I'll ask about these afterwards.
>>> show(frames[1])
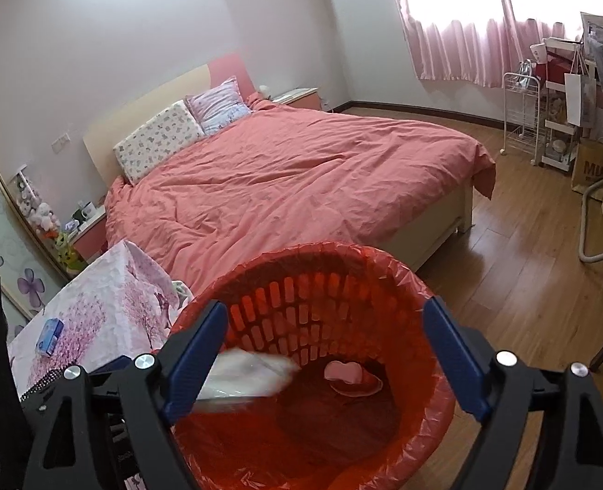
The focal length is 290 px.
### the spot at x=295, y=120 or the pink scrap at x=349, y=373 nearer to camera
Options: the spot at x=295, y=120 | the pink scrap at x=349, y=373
the pink scrap at x=349, y=373

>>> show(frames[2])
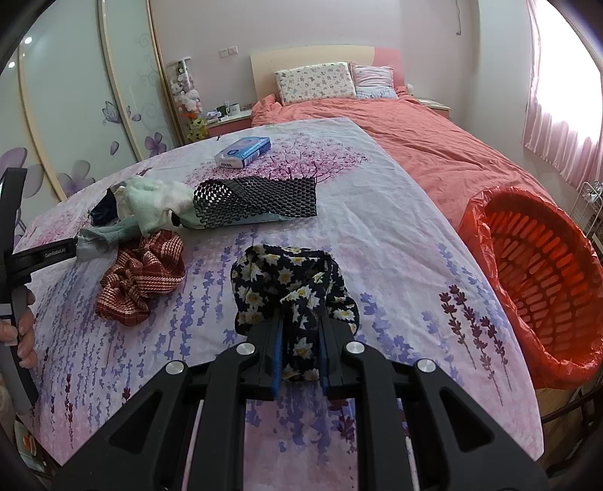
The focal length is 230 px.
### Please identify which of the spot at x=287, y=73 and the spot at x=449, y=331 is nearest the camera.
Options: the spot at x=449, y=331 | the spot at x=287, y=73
the spot at x=449, y=331

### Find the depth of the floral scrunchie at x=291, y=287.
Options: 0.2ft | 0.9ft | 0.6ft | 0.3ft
0.3ft

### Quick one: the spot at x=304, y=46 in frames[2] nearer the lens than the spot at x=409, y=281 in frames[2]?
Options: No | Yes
No

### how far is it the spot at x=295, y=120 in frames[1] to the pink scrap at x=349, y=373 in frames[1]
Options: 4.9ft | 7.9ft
4.9ft

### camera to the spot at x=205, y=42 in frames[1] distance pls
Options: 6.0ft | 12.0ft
6.0ft

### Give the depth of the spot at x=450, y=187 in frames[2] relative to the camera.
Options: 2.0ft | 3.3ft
2.0ft

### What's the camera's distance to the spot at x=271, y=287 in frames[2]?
0.3ft

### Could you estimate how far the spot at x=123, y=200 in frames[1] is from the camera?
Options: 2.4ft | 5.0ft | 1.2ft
5.0ft

